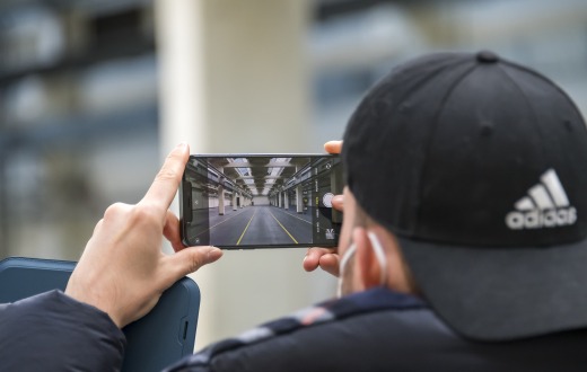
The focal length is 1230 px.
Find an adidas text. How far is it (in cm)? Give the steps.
Location: (541, 219)
Edge pixels: (506, 221), (576, 215)
Size in pixels = √((576 - 506)² + (221 - 215)²) = 70 px
Real size ≈ 5.5 cm
Depth = focal length × real size / size in pixels = 1230 × 5.5 / 70 = 96.6 cm
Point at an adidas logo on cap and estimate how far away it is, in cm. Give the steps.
Location: (543, 206)
Edge pixels: (508, 226), (566, 193)
Size in pixels = √((566 - 508)² + (226 - 193)²) = 67 px
Real size ≈ 5.2 cm
Depth = focal length × real size / size in pixels = 1230 × 5.2 / 67 = 95.5 cm
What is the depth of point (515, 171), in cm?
95.9
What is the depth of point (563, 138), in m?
0.98
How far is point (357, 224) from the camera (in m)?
1.01
